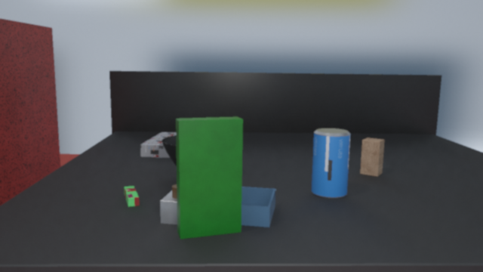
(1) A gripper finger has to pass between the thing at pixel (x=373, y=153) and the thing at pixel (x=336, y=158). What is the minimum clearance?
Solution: 14.9 centimetres
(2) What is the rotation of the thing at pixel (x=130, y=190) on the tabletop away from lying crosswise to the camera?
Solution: 69°
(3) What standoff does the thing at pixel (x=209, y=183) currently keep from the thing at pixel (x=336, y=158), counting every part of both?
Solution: 20.8 centimetres
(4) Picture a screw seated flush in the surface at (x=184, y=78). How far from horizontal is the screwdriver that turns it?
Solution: 0°
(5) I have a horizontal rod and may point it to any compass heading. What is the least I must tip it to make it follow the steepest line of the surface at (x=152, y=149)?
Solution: 89°
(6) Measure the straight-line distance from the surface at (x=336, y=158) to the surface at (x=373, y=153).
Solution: 21.0 centimetres
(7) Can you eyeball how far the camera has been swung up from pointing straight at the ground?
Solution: 80°
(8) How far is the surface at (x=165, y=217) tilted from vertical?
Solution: 0°
